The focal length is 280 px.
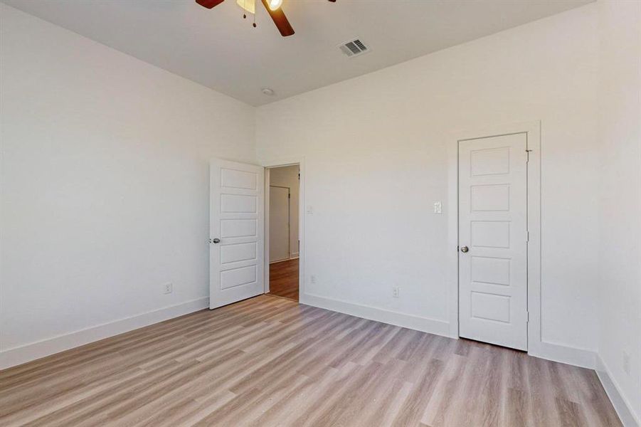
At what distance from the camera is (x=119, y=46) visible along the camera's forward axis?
3.02 m

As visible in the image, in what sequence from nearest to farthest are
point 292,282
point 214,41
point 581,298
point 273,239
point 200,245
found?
1. point 581,298
2. point 214,41
3. point 200,245
4. point 292,282
5. point 273,239

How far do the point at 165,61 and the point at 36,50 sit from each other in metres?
1.11

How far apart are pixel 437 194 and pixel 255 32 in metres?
2.51

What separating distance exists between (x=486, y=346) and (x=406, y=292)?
0.90 m

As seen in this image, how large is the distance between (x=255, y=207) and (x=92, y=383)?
2799mm

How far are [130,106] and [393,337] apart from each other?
3935mm

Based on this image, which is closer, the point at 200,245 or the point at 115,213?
the point at 115,213

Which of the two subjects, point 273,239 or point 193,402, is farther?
point 273,239

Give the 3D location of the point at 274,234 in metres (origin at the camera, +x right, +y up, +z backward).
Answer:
(-1.22, -0.55, -7.40)

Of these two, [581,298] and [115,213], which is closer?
[581,298]

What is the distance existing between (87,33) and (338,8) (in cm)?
251

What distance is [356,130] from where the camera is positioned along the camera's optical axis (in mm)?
3670

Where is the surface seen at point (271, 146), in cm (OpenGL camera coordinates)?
(-80, 109, -454)

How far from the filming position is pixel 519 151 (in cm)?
264

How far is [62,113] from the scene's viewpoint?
274 cm

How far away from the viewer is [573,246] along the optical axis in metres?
2.42

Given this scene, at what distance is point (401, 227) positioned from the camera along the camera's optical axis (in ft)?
10.8

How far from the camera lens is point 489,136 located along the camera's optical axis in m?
2.80

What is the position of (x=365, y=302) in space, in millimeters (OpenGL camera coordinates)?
(575, -1145, -3590)

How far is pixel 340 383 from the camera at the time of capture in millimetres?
2186

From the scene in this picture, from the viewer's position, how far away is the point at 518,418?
1796mm

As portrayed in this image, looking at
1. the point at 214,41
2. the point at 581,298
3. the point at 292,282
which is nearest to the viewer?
the point at 581,298
